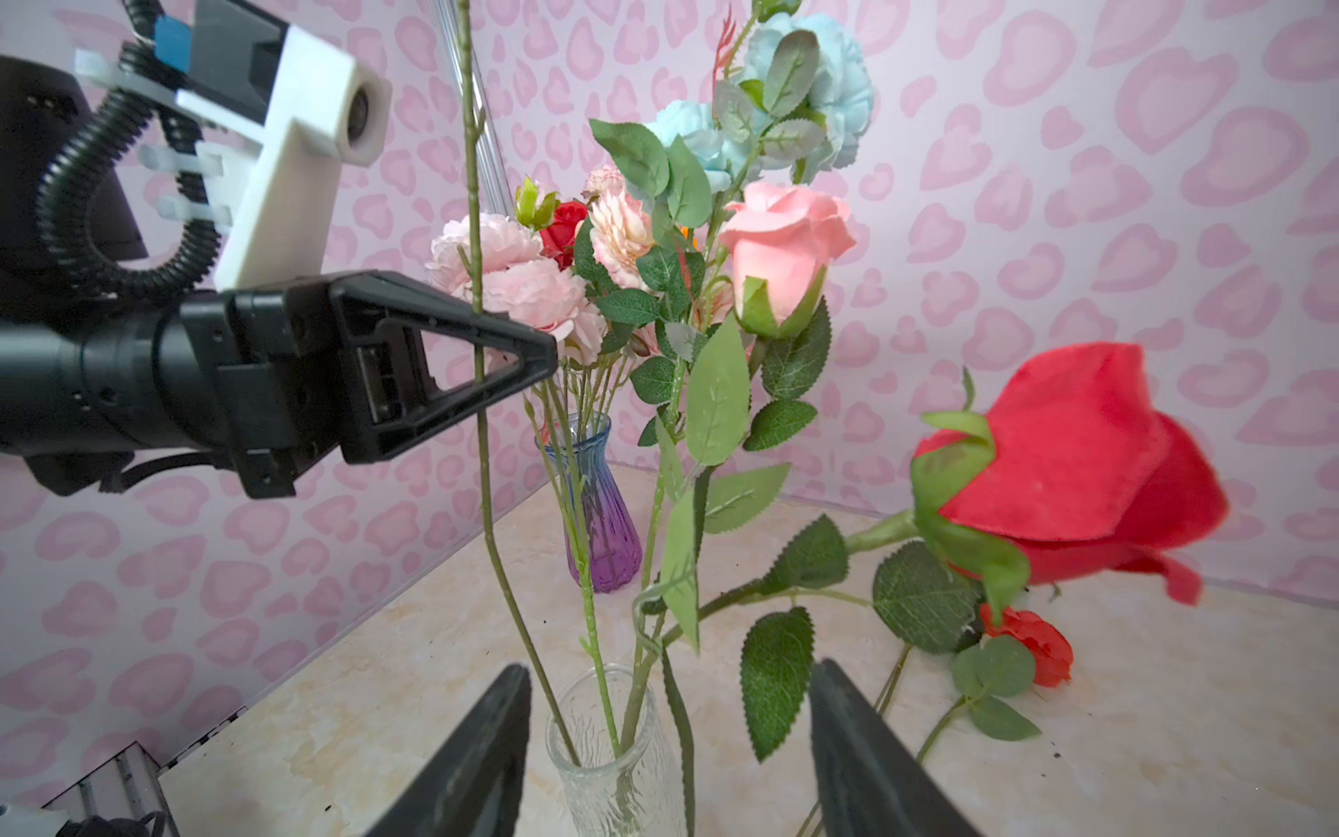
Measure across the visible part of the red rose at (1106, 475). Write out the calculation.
True size ≈ 4.1 cm
Opposite edges: (1056, 581), (1147, 390)
Apparent size = √((1147 - 1056)² + (581 - 390)²) = 212 px
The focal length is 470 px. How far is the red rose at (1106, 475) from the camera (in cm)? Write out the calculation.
Distance = focal length × true size / apparent size = 470 × 4.1 / 212 = 9.1 cm
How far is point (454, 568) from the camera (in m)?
0.761
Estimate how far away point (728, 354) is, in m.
0.217
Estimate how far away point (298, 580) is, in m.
0.694
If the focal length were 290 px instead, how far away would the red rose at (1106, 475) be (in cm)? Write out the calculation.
Distance = focal length × true size / apparent size = 290 × 4.1 / 212 = 5.6 cm
